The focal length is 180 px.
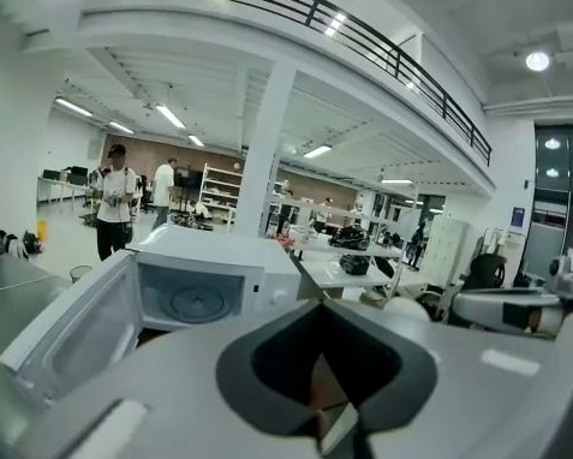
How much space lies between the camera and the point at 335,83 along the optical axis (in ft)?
4.267

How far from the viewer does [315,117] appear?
251.9cm

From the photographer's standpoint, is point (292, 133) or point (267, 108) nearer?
point (267, 108)

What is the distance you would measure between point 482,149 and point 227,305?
530.3 cm

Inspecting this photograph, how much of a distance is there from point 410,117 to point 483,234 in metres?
3.735

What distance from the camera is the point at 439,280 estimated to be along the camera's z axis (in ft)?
11.492

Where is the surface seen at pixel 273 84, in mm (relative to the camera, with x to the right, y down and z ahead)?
(-151, -1161, 1226)

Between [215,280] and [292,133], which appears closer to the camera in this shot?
[215,280]

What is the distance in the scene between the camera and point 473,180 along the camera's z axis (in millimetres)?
2219

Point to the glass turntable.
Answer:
[196,302]

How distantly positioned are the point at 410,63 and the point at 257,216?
2914mm

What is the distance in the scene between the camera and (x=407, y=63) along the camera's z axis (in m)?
1.597

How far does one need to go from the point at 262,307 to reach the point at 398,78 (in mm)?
2837

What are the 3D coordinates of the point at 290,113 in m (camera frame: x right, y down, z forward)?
(0.003, -1.859, 2.598)

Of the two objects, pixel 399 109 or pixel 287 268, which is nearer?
pixel 287 268

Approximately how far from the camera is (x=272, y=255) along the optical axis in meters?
0.560

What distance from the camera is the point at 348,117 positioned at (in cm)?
221.8

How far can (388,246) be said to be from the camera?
7.461 ft
